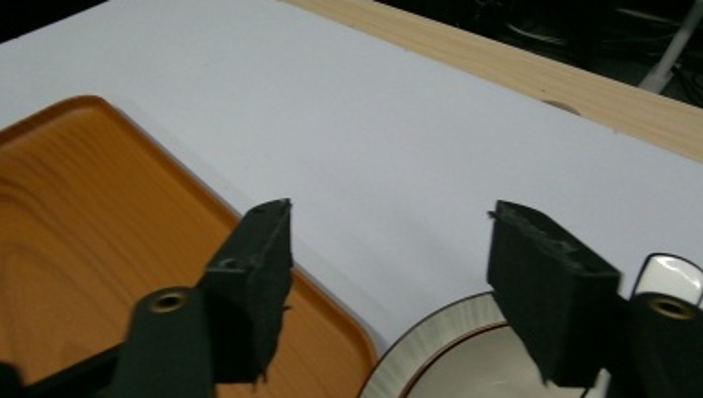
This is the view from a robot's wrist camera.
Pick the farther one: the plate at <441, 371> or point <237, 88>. point <237, 88>
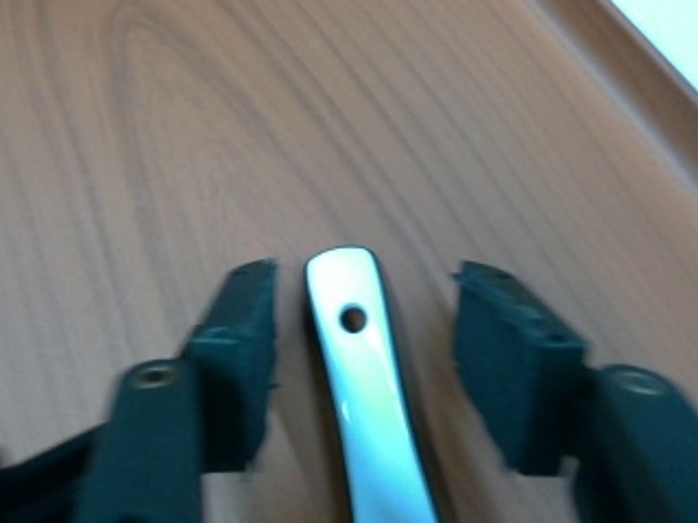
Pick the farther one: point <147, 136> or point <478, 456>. point <147, 136>
